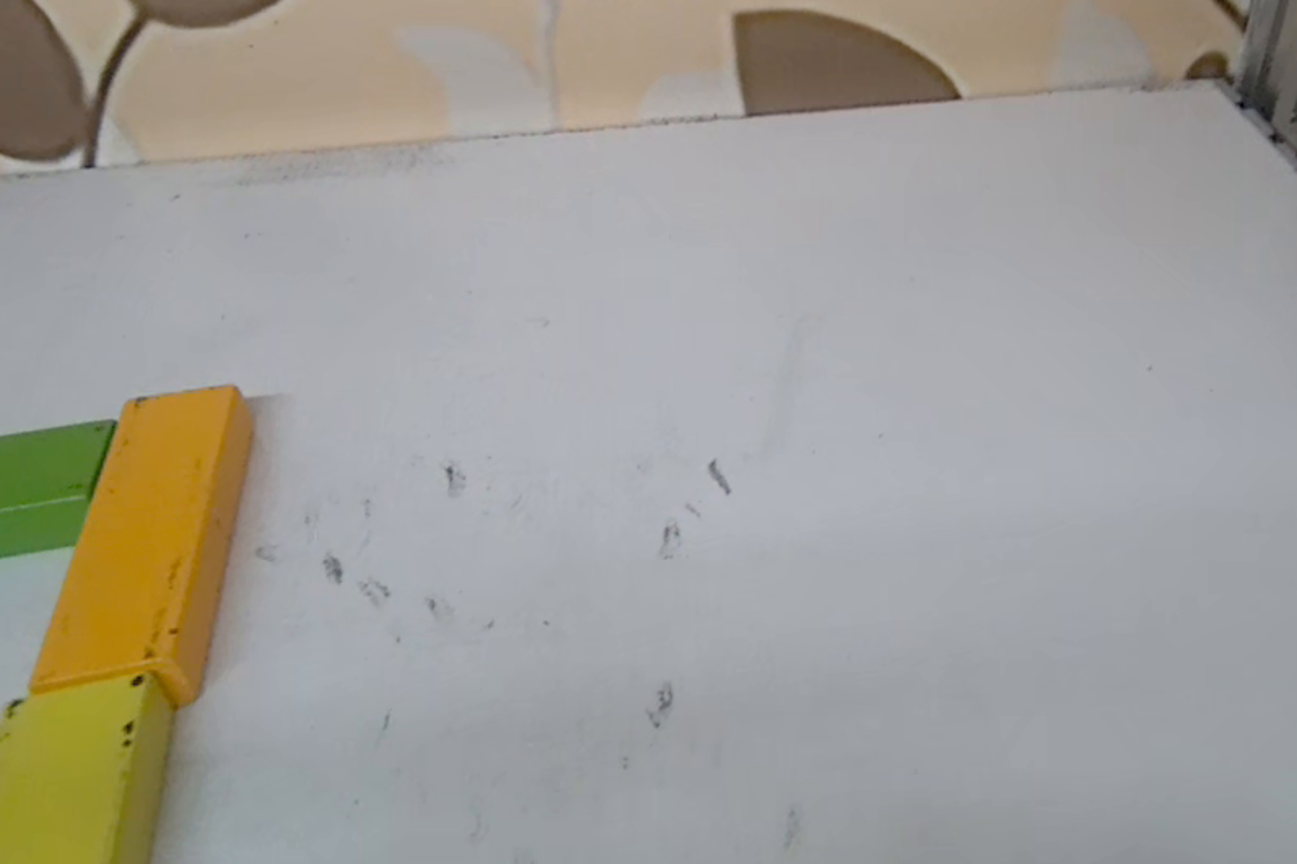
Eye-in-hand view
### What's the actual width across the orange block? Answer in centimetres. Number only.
3.5

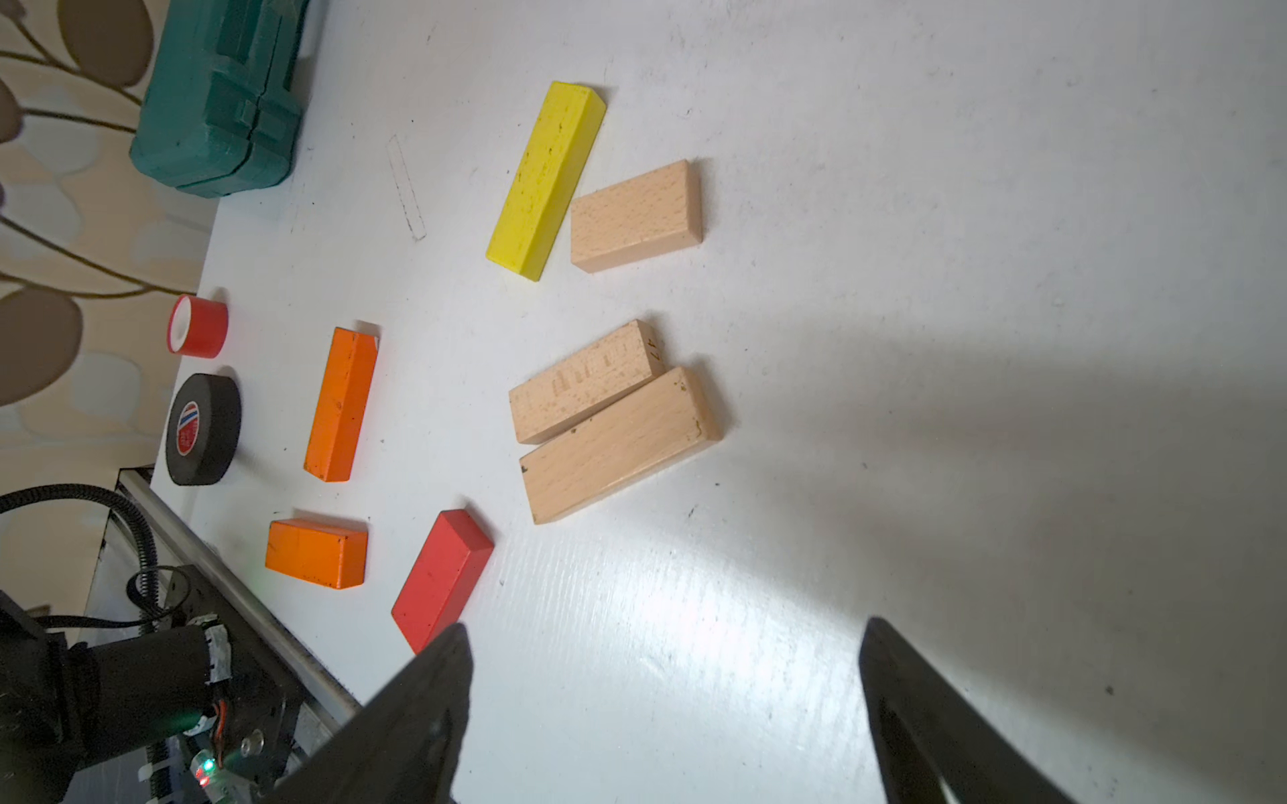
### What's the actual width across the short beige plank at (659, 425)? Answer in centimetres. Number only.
3.0

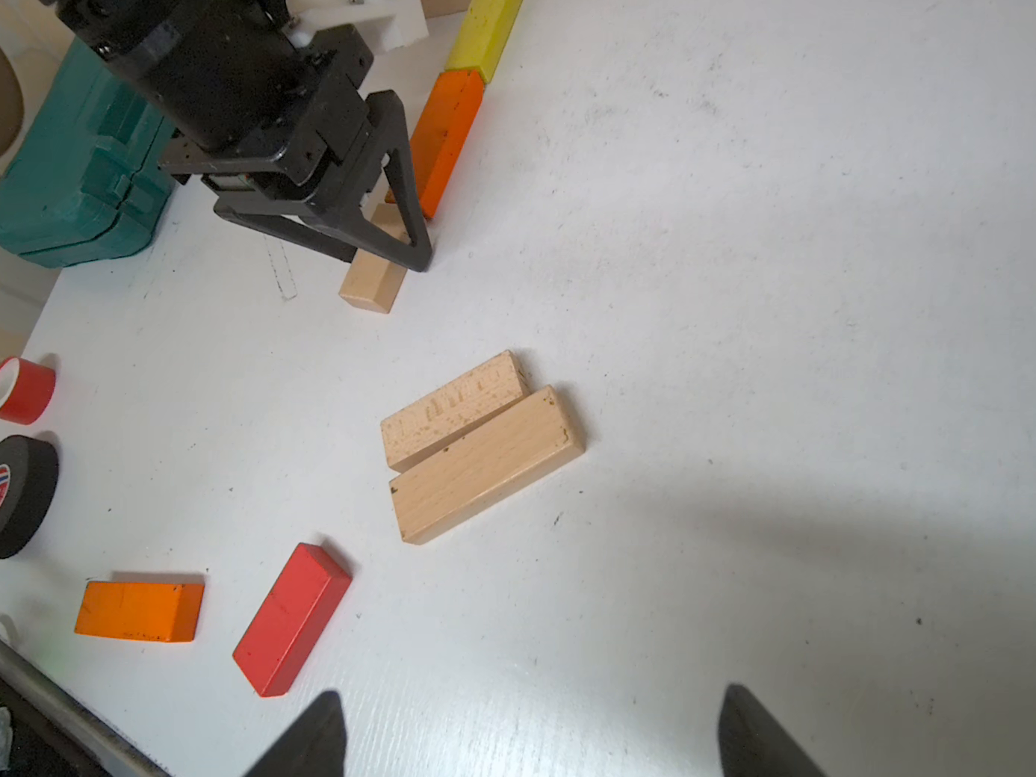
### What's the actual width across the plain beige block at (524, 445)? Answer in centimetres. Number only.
3.2

